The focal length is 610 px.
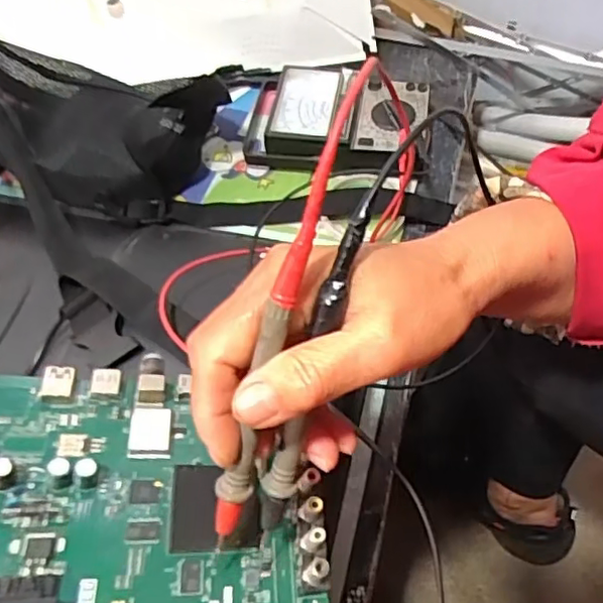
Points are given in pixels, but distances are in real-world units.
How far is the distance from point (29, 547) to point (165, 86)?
0.496 m

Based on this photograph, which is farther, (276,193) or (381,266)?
(276,193)

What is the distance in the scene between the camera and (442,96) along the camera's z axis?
0.700 meters

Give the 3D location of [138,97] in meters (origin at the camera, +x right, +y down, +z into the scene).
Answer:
(-0.158, -0.203, 0.622)

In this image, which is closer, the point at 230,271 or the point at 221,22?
the point at 230,271

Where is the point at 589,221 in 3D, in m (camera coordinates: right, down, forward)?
(0.138, -0.039, 0.280)

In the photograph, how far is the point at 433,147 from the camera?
2.151 ft

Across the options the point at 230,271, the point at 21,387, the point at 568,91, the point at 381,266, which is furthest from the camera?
the point at 568,91

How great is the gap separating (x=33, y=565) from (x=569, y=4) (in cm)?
88.2

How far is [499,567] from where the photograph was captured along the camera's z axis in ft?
2.304

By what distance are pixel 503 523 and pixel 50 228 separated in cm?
54.0

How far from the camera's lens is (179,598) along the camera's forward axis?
0.275 m

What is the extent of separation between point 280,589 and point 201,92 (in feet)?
1.360

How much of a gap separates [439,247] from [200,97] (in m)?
0.361

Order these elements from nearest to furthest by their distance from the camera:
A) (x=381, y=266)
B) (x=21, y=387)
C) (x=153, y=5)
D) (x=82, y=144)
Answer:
(x=381, y=266) < (x=21, y=387) < (x=82, y=144) < (x=153, y=5)

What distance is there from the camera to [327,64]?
703 mm

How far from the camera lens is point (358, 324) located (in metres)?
0.226

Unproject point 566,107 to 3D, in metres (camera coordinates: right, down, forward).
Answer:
(0.396, -0.291, 0.868)

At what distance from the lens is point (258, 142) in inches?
26.20

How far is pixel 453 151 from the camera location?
2.136 feet

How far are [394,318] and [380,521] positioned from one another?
0.314 metres

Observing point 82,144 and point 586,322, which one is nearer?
point 586,322

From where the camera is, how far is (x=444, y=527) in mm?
723
